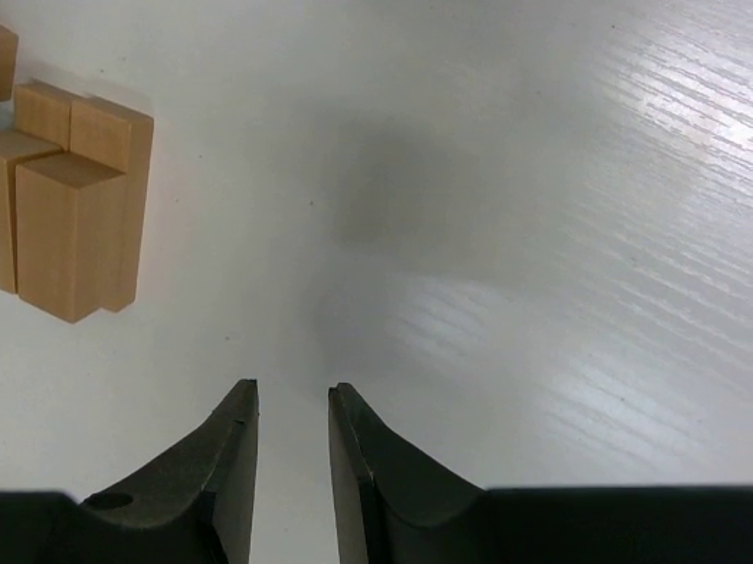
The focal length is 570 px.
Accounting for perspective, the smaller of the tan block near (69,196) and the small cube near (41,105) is the small cube.
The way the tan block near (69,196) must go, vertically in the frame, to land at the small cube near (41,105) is up.
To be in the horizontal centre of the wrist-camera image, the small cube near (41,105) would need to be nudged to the right.
